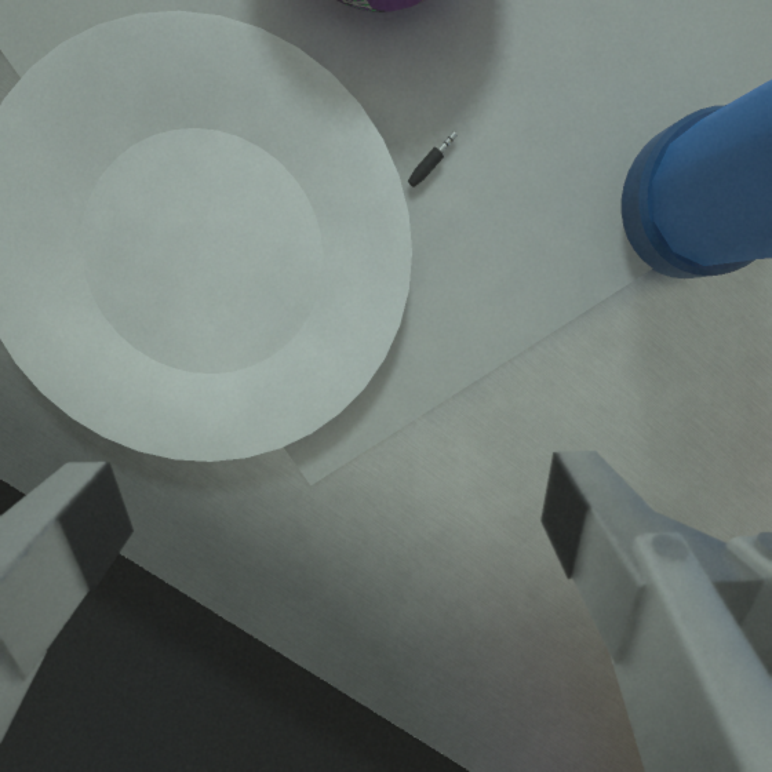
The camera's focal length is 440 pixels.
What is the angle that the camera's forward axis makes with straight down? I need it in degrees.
about 9 deg

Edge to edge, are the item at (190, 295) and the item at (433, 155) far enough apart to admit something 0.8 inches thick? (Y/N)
N

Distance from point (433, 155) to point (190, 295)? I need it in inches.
about 6.2 inches

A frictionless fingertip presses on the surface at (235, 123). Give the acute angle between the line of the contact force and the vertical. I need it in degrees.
about 19 deg

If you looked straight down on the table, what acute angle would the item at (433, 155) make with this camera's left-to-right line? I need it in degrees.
about 48 deg

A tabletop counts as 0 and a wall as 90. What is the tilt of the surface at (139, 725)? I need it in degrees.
about 90 deg

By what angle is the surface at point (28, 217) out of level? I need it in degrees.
about 11 deg

